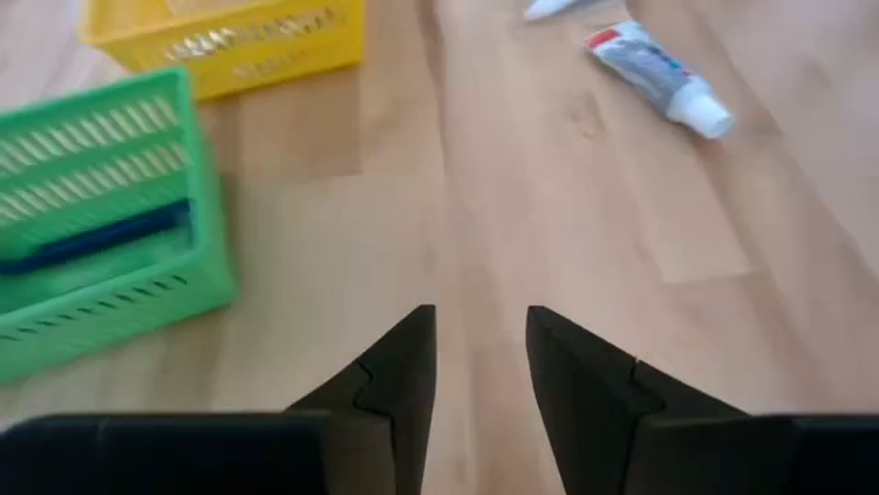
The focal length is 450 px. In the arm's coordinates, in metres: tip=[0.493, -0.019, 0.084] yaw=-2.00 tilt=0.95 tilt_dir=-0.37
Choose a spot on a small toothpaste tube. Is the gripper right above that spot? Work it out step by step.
Small toothpaste tube: pixel (624, 47)
Spot straight below the gripper: (485, 414)
Error right in the image ≈ 0.093 m
Error up in the image ≈ 0.201 m
Image right, in the arm's axes = (cos(yaw), sin(yaw)) = (cos(-2.00), sin(-2.00)) = (-0.416, -0.909)
Image up, in the arm's axes = (-sin(yaw), cos(yaw)) = (0.909, -0.416)
Move = error right × image right + error up × image up = 0.093 × (-0.416, -0.909) + 0.201 × (0.909, -0.416) = (0.144, -0.168) m
New position = tip + move = (0.493, -0.019) + (0.144, -0.168) = (0.637, -0.187) m
Length of the move = √(0.144² + (-0.168)²) = 0.221 m
Lined up (within 0.02 m)? 0.221 ≥ 0.02, so no
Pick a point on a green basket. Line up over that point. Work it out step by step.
Green basket: pixel (105, 158)
Spot straight below the gripper: (485, 414)
Error right in the image ≈ -0.185 m
Error up in the image ≈ 0.118 m
Image right, in the arm's axes = (cos(yaw), sin(yaw)) = (cos(-2.00), sin(-2.00)) = (-0.416, -0.909)
Image up, in the arm's axes = (-sin(yaw), cos(yaw)) = (0.909, -0.416)
Move = error right × image right + error up × image up = -0.185 × (-0.416, -0.909) + 0.118 × (0.909, -0.416) = (0.184, 0.119) m
New position = tip + move = (0.493, -0.019) + (0.184, 0.119) = (0.677, 0.100) m
Length of the move = √(0.184² + 0.119²) = 0.219 m
Lined up before the move (within 0.02 m)? 0.219 ≥ 0.02, so no
